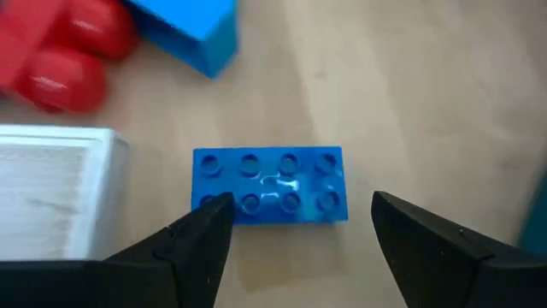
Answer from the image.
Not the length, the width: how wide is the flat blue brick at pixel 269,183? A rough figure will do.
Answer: Around 3 cm
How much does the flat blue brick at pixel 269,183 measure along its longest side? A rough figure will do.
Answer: Around 6 cm
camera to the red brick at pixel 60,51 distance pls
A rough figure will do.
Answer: Around 12 cm
